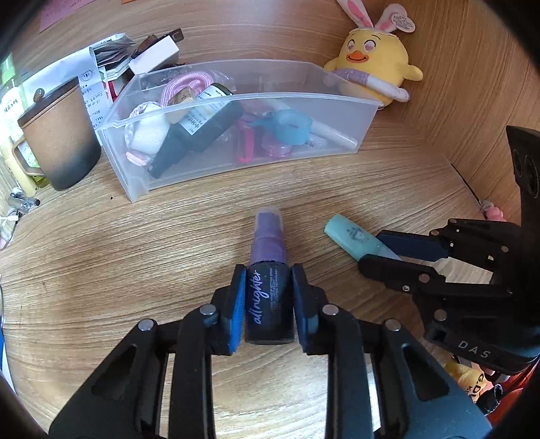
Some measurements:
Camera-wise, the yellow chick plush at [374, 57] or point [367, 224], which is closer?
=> Point [367, 224] is nearer the lens.
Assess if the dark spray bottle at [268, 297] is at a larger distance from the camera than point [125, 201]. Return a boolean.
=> False
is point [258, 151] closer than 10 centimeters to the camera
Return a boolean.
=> False
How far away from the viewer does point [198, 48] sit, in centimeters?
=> Estimated at 25.3 centimeters.
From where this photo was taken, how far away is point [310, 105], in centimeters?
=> Roughly 15.2 centimeters from the viewpoint.
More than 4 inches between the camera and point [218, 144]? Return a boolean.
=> True
